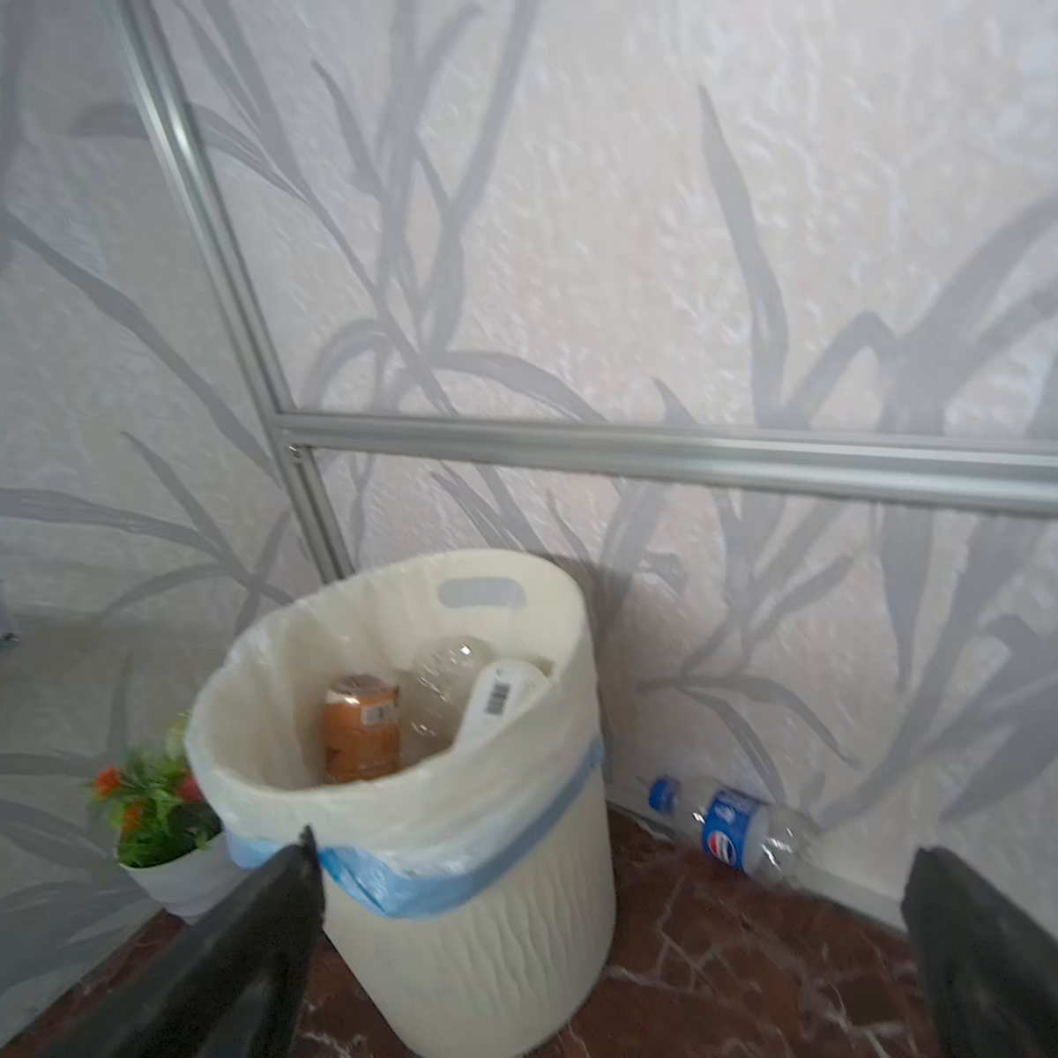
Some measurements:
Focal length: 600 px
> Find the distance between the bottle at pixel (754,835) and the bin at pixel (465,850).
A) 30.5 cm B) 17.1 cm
A)
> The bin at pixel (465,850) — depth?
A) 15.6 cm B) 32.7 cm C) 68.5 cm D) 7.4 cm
B)
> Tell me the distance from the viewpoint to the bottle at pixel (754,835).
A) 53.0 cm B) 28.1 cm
A)
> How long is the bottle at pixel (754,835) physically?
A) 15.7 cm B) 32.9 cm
A)
